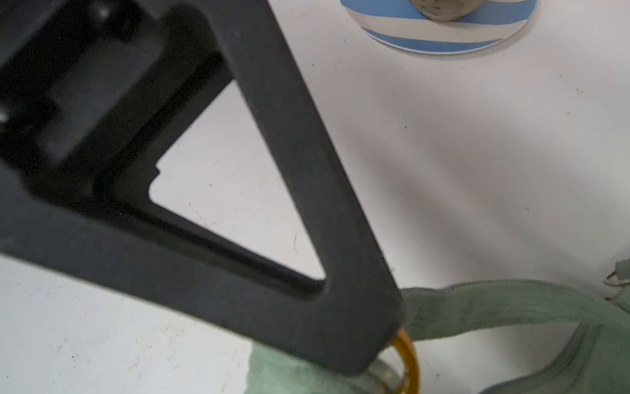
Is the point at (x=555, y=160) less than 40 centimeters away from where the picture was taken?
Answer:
Yes
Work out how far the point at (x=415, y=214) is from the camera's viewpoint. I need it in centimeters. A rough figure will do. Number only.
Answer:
30
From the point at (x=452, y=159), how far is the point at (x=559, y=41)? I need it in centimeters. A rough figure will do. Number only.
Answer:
17
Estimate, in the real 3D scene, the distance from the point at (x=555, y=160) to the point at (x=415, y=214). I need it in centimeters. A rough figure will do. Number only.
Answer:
12
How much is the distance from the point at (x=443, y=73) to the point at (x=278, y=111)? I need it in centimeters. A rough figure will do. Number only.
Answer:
34
